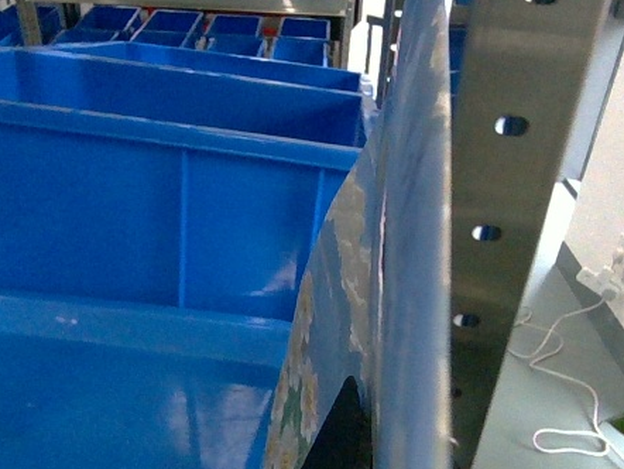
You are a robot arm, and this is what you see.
What's farther from the viewpoint: pixel (211, 270) or pixel (499, 174)?
Answer: My answer is pixel (211, 270).
From this vantage point, how far off is pixel (613, 459)? In centimetres, please.
Answer: I'd estimate 134.3 cm.
Pixel (324, 154) vs pixel (435, 307), which is nearer the lens?
Answer: It's pixel (435, 307).
Give me the range from the camera to pixel (254, 394). In centimetres, please.
Answer: Somewhere near 39.7 cm.
Need depth of pixel (249, 153) from the camera. In centimetres, please.
Answer: I'd say 39.1 cm.
